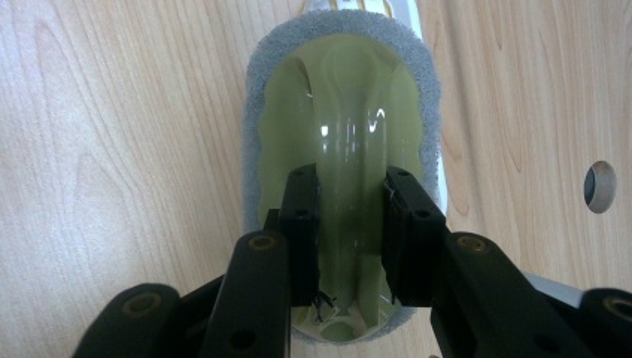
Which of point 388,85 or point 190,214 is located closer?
point 388,85

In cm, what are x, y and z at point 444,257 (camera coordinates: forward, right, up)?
(7.2, 2.9, -1.7)

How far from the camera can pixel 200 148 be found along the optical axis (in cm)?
17.1

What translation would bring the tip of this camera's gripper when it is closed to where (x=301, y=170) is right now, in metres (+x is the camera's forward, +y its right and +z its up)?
(-0.017, -0.013, 0.009)

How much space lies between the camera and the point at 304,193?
85 mm

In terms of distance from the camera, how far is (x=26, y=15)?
0.465ft

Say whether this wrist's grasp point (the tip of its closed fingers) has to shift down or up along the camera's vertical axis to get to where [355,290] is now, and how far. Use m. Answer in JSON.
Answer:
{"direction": "down", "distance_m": 0.025}

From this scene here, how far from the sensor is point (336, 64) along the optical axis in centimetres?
9.3

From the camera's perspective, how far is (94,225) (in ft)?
0.510

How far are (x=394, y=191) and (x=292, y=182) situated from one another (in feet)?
0.091

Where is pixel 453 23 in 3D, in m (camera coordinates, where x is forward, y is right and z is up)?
(0.229, 0.098, 0.110)

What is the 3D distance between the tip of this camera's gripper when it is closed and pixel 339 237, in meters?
0.023

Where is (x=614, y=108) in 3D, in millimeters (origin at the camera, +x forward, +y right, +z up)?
(306, 284, 67)

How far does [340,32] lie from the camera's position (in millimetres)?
109

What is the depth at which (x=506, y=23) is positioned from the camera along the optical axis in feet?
0.811

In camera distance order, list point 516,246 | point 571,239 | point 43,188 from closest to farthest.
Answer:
point 43,188
point 516,246
point 571,239

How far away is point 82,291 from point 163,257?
0.038 m

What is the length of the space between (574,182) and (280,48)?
30.9 cm

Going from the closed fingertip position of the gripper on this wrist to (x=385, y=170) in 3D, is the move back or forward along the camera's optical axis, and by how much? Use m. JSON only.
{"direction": "back", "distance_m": 0.018}

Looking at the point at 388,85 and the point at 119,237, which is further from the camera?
the point at 119,237

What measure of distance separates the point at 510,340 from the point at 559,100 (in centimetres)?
30.6

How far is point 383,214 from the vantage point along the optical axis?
0.302 ft

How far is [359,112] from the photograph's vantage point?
0.303 feet

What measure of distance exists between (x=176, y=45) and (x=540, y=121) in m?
0.279

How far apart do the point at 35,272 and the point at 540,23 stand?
1.222ft

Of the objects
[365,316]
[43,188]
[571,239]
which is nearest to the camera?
[365,316]
